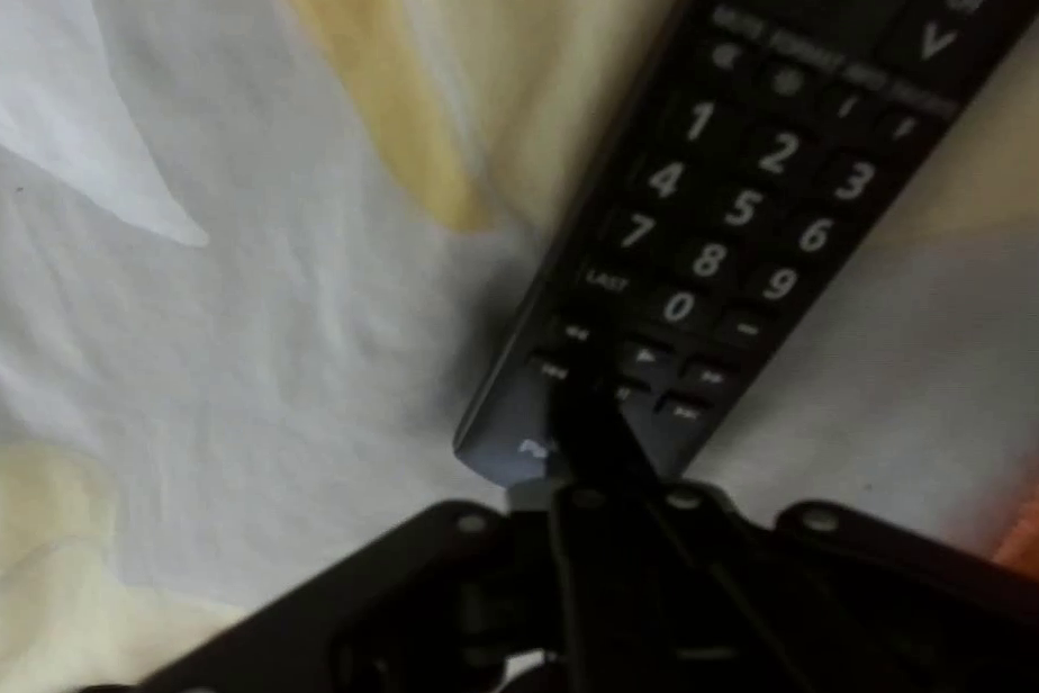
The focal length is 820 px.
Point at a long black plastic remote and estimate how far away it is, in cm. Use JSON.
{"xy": [822, 68], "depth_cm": 12.9}
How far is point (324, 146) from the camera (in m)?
0.176
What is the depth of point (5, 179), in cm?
20.6
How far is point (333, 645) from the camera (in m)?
0.094
